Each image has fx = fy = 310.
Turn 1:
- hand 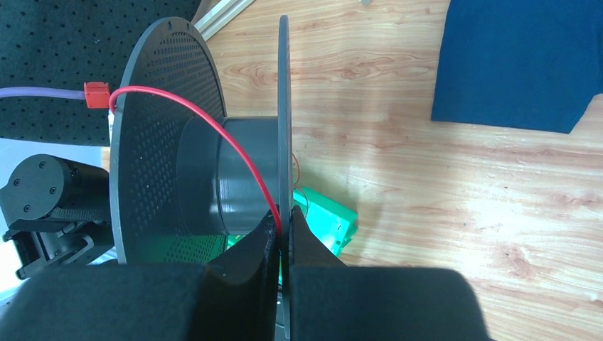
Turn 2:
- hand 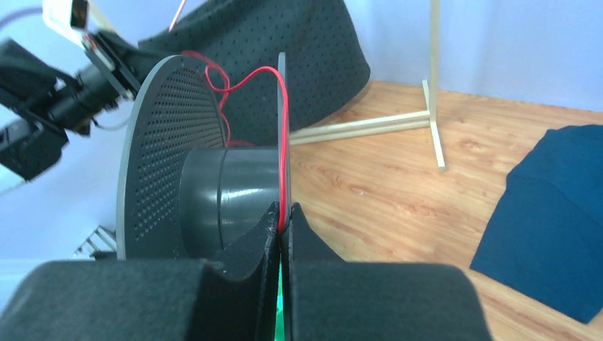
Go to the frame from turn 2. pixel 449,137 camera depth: 67.7 cm
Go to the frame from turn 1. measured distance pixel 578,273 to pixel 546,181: 11.5 cm
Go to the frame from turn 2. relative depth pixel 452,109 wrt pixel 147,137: 58.2 cm
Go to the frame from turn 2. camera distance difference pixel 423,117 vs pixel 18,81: 32.2 cm
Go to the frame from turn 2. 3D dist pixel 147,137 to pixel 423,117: 66.1 cm
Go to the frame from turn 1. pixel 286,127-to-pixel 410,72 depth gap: 32.5 cm
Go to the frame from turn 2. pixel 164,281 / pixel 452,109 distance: 80.1 cm
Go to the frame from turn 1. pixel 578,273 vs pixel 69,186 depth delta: 10.9 cm
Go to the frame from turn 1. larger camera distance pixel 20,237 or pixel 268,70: Pixel 268,70
